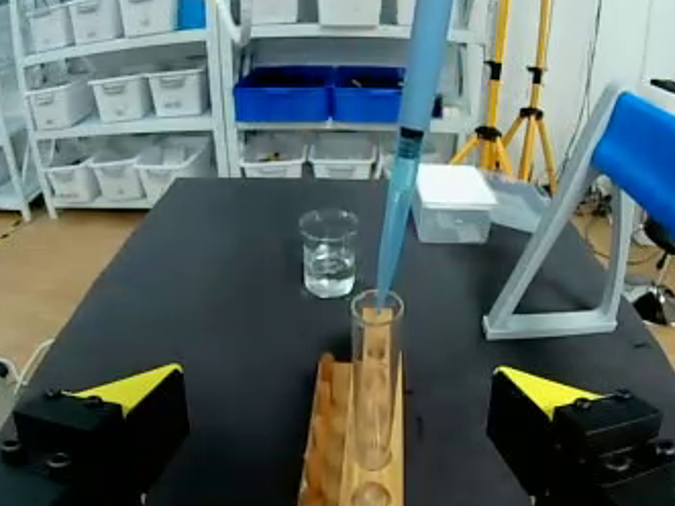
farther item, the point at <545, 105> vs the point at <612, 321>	The point at <545, 105>.
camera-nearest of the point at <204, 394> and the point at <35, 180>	The point at <204, 394>.
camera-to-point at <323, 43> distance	2.15 metres.
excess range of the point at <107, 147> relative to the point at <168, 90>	0.38 metres.
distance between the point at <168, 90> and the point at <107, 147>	0.68 metres.
